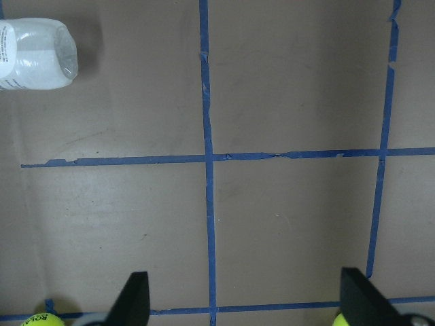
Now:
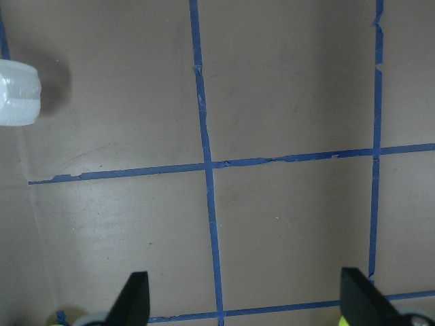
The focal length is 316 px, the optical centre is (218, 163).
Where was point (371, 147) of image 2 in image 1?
[378, 147]
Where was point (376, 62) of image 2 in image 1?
[390, 60]
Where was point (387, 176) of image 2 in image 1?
[392, 179]
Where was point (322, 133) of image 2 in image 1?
[329, 130]
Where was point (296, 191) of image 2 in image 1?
[298, 188]
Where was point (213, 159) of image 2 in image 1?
[214, 152]
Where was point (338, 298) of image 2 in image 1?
[336, 298]
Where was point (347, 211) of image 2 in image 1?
[349, 212]
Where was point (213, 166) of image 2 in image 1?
[213, 158]
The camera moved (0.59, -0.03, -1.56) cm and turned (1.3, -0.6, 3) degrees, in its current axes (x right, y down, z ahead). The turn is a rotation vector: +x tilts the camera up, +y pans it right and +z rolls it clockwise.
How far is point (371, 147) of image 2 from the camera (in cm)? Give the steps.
In image 1: (378, 147)
Lens distortion: small
Corrected for the turn = (378, 147) rotated by (-1.3, 0.6, -3) degrees = (381, 146)
Parallax in x = 381 - 371 = 10 px
Pixels from centre = 381 - 218 = 163 px
Depth = (focal length · move right - pixels from centre · move ahead) / parallax = (316 · 0.59 - 163 · (-1.56)) / 10 = (186.44 - (-254.28)) / 10 = 440.72 / 10 = 44.1 cm
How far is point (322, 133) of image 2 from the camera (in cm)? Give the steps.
In image 1: (329, 130)
Lens distortion: small
Corrected for the turn = (329, 130) rotated by (-1.3, 0.6, -3) degrees = (331, 131)
Parallax in x = 331 - 322 = 9 px, too small to triangulate
Estimated depth ≈ 43.5 cm
